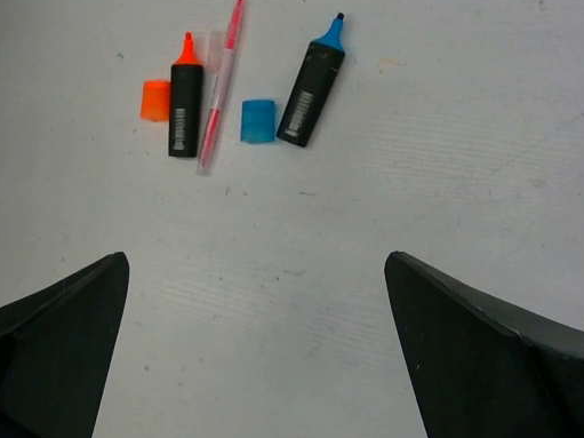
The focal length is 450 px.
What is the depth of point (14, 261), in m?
0.42
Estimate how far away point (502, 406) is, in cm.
7.8
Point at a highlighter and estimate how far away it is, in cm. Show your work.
Location: (186, 71)
Edges: (184, 157), (188, 32)
Apparent size = √((188 - 184)² + (157 - 32)²) = 125 px
Physical size ≈ 10.0 cm
Distance = focal length · physical size / apparent size = 450 · 10.0 / 125 = 36.0 cm
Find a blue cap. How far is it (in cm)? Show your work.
Location: (257, 111)
Edges: (258, 100), (258, 142)
Apparent size = 142 - 100 = 42 px
Physical size ≈ 3.1 cm
Distance = focal length · physical size / apparent size = 450 · 3.1 / 42 = 33.2 cm
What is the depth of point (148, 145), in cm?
37.9
